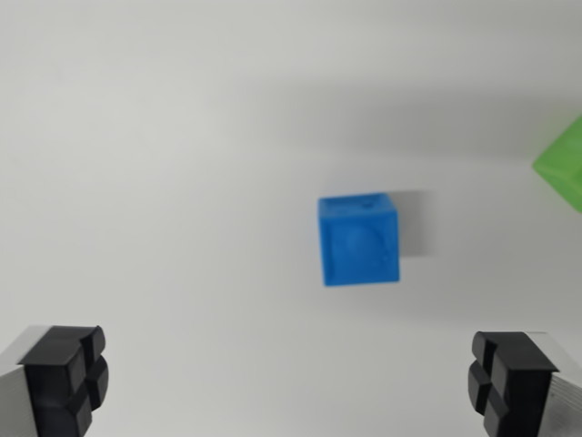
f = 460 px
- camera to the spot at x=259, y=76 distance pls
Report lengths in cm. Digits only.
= 34.1
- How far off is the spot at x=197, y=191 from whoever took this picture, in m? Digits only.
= 0.366
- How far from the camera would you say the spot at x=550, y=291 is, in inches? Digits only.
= 14.9
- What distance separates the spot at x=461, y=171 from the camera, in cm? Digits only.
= 35.5
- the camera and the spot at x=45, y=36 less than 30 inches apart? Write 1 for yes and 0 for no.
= 1
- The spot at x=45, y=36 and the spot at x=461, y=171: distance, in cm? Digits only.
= 32.6
